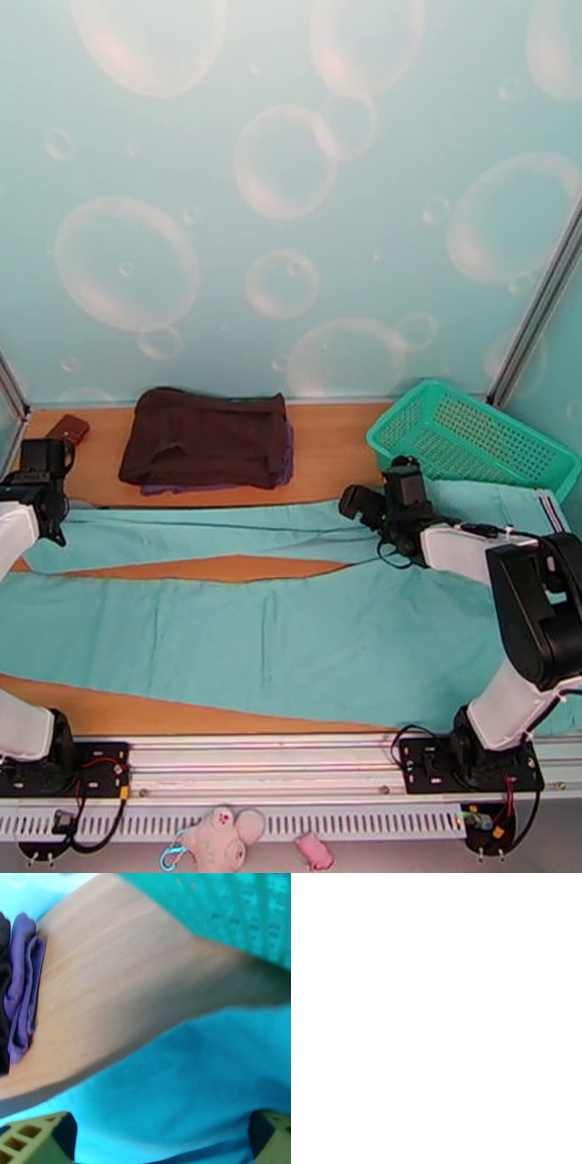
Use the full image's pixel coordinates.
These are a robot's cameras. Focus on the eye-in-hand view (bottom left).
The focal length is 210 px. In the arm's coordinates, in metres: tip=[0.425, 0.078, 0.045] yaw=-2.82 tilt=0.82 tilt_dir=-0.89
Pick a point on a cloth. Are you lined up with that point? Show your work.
Cloth: at (217, 1067)
Where the gripper would land if lowered straight down: (181, 1119)
Offset right in the picture ≈ 0.021 m
Offset up in the picture ≈ 0.030 m
Picture right, in the arm's axes = (cos(yaw), sin(yaw)) = (cos(-2.82), sin(-2.82)) = (-0.949, -0.316)
Picture up, in the arm's axes = (-sin(yaw), cos(yaw)) = (0.316, -0.949)
Move = offset right × picture right + offset up × picture up = 0.021 × (-0.949, -0.316) + 0.030 × (0.316, -0.949) = (-0.010, -0.035) m
Goal = tip + move = (0.425, 0.078) + (-0.010, -0.035) = (0.415, 0.043) m
Distance to move = √((-0.010)² + (-0.035)²) = 0.036 m
Lined up (within 0.02 m)? 0.036 ≥ 0.02, so no
